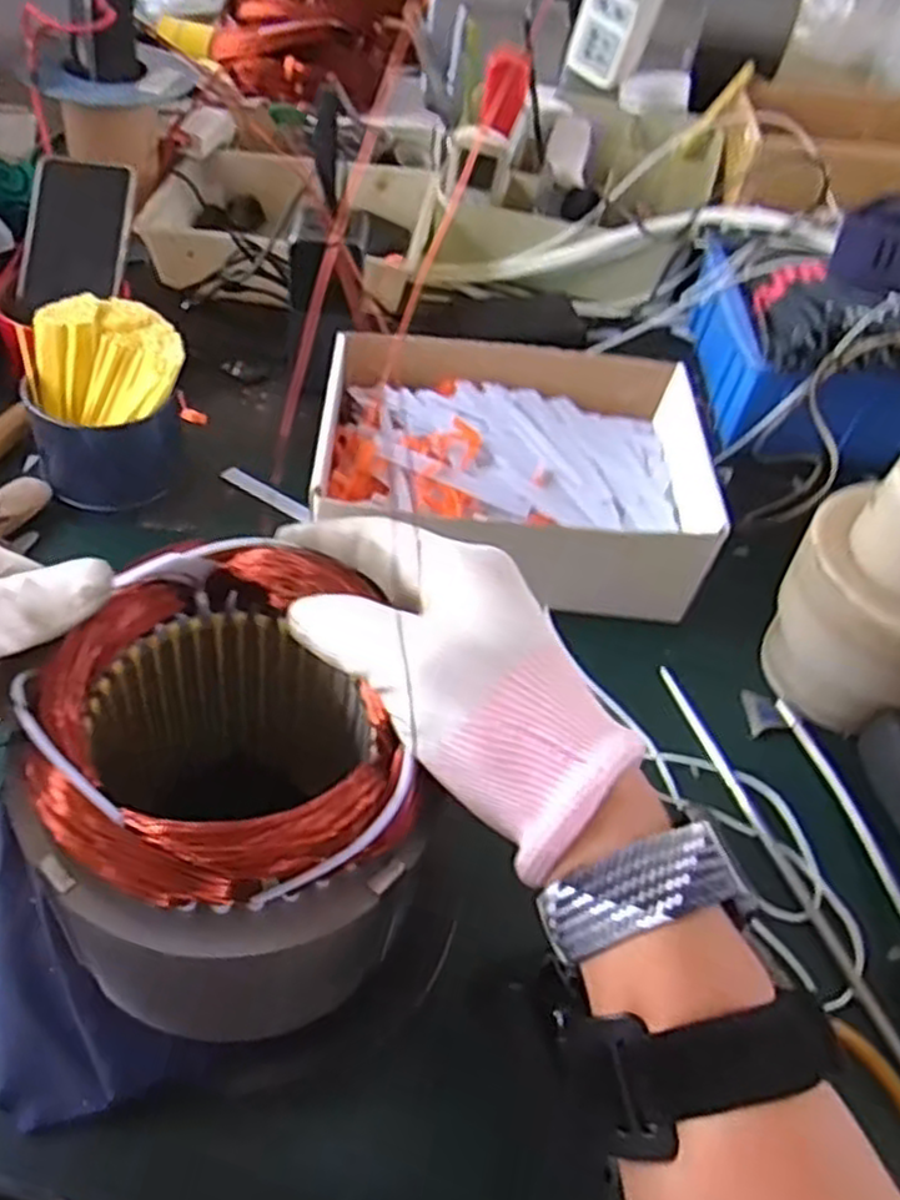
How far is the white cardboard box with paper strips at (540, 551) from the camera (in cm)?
58.1
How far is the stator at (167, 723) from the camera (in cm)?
33.7
